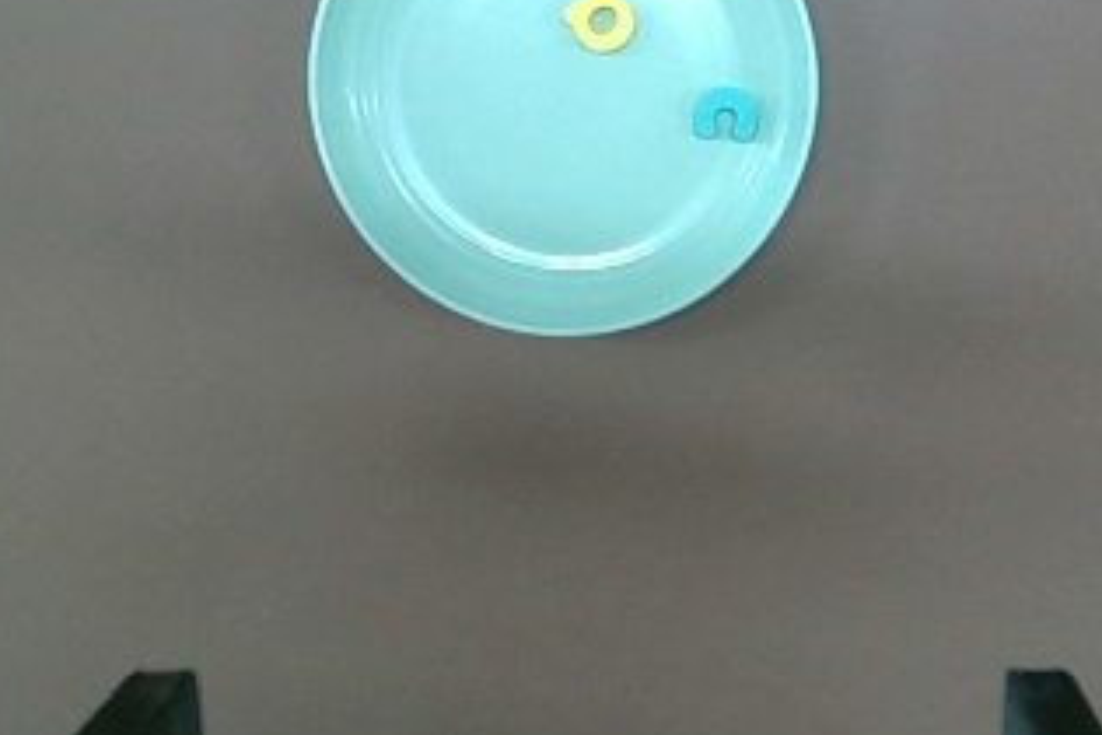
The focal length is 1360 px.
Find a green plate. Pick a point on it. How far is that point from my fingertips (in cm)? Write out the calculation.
Where the fingertips would meet: at (608, 699), depth ≈ 16.4 cm
Green plate: at (442, 120), depth ≈ 55.1 cm
Forward = object depth - fingertip depth = 55.1 - 16.4 = 38.7 cm
Right of the fingertips ≈ -9.1 cm
Down from the fingertips ≈ -8.9 cm
Total distance = √(forward² + right² + down²) = √(38.7² + (-9.1)² + (-8.9)²) = 40.7 cm
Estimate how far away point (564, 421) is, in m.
0.575
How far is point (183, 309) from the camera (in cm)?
56.9
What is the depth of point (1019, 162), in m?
0.559
